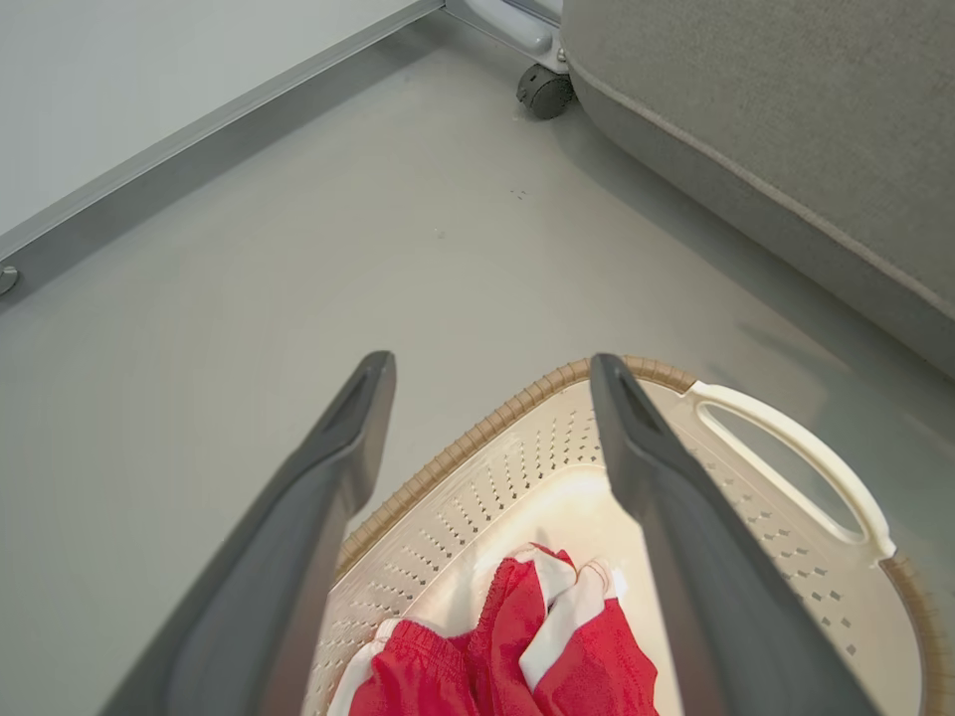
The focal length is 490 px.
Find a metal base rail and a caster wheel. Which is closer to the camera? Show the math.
Metal base rail: pixel (85, 198), depth ≈ 44.9 cm
Caster wheel: pixel (544, 89), depth ≈ 53.2 cm
Compare the depths: 44.9 < 53.2
Answer: metal base rail
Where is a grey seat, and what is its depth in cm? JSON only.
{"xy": [838, 130], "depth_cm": 29.7}
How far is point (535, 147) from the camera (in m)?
0.541
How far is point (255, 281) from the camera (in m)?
0.463
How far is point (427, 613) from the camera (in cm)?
31.4
